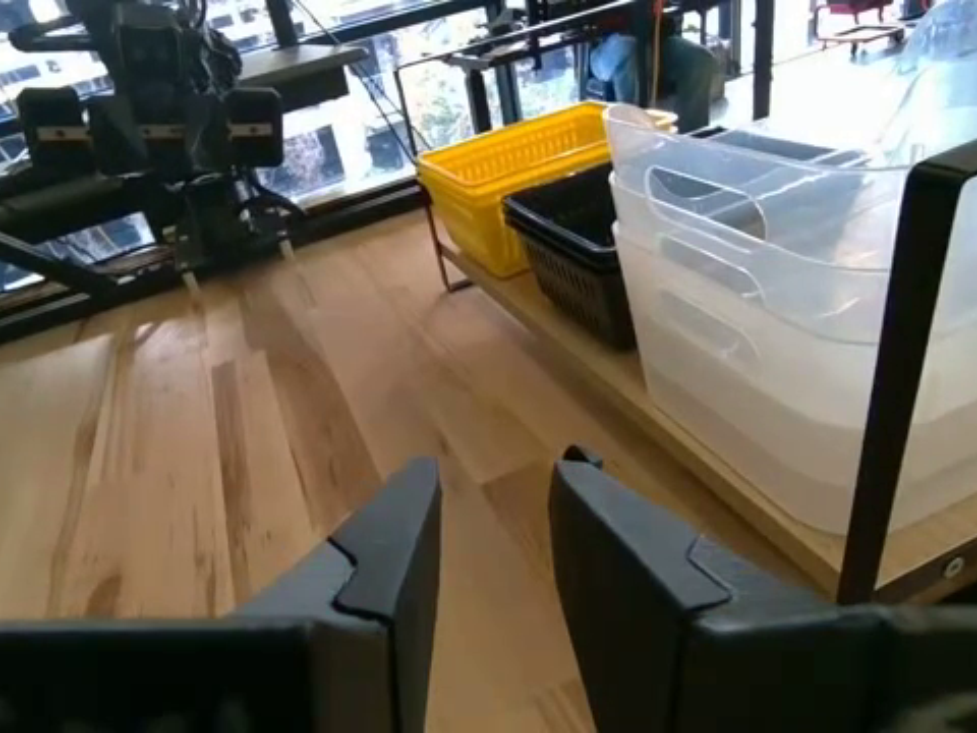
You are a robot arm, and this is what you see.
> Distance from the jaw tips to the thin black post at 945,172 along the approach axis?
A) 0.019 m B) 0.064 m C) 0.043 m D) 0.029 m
C
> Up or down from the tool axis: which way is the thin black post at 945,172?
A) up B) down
A
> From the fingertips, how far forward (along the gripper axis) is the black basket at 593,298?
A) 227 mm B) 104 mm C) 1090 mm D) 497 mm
A
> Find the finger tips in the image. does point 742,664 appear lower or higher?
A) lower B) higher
A
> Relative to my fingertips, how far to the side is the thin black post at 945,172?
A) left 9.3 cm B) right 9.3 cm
B
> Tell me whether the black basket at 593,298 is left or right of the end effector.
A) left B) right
B
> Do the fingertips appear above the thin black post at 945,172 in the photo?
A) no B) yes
A
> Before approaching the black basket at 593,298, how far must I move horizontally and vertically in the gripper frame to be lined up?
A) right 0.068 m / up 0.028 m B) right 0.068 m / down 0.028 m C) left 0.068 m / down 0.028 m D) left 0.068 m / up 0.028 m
B
